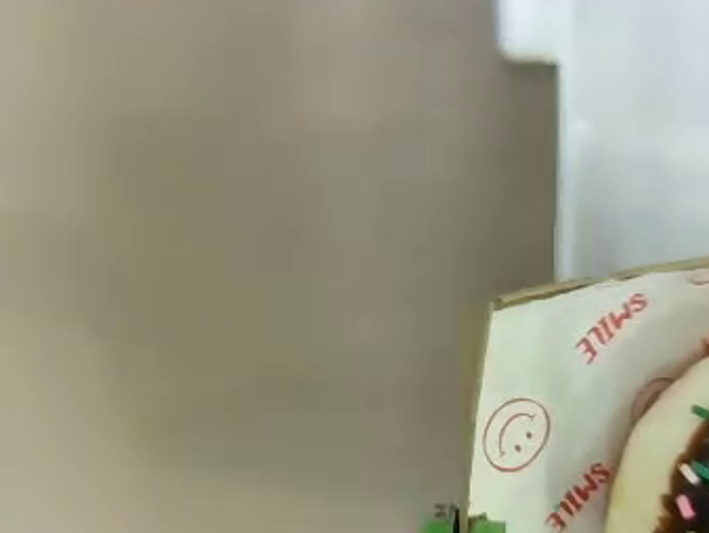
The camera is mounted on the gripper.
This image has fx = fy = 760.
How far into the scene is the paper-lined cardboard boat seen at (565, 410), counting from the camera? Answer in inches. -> 5.9 in
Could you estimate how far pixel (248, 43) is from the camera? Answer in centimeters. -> 23.2 cm
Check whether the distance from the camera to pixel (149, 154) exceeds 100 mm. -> yes
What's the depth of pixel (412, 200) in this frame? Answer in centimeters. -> 23.7 cm
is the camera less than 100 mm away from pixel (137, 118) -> no
